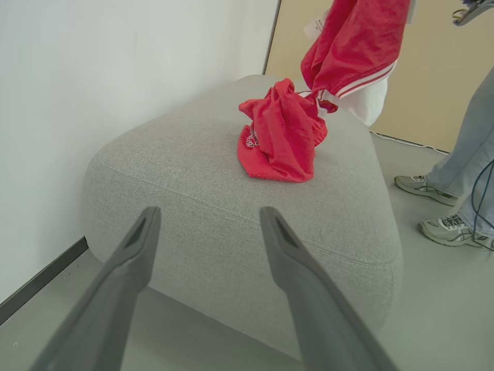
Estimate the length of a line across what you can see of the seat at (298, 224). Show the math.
True size: about 49.9 cm
Edge pixels: (119, 136), (402, 275)
Apparent size = sqrt((402 - 119)^2 + (275 - 136)^2) = 315 px
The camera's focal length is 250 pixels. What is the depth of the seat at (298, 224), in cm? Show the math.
Depth = focal length * true size / apparent size = 250 * 49.9 / 315 = 39.6 cm
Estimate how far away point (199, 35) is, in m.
0.790
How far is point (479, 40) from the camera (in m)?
1.223
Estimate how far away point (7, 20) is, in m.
0.326
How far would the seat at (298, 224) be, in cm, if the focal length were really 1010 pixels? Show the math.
Depth = focal length * true size / apparent size = 1010 * 49.9 / 315 = 160.0 cm
